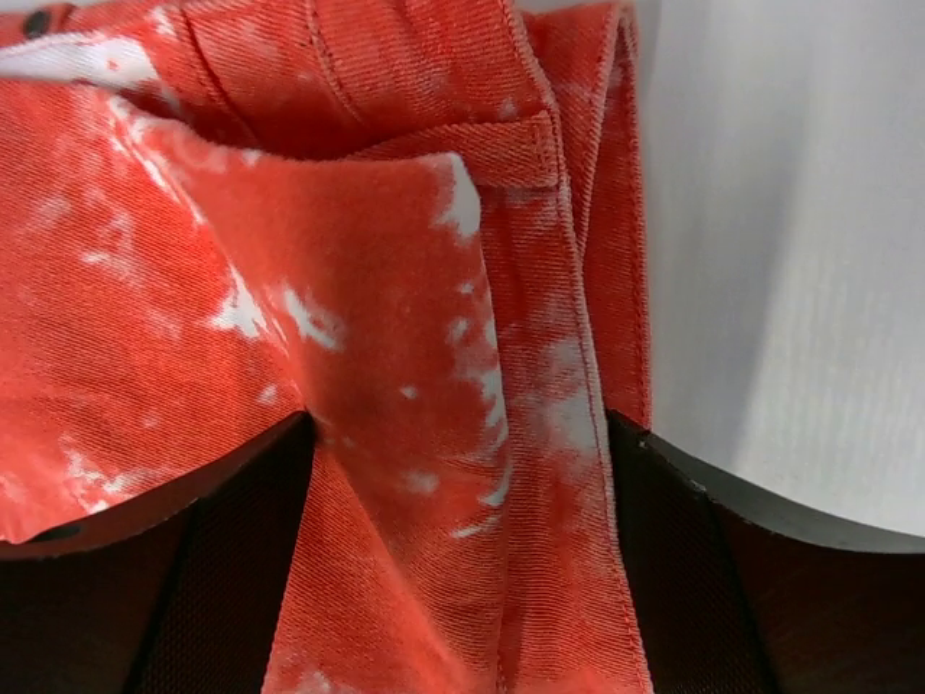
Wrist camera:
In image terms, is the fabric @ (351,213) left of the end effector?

Yep

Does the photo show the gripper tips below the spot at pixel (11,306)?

Yep.

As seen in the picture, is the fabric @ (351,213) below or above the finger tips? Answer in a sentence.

In the picture, the fabric @ (351,213) is above the finger tips.

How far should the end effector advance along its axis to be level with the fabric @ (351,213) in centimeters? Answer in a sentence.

Projected onto the approach axis, the distance from the fingertips to the fabric @ (351,213) comes to 1.6 cm.

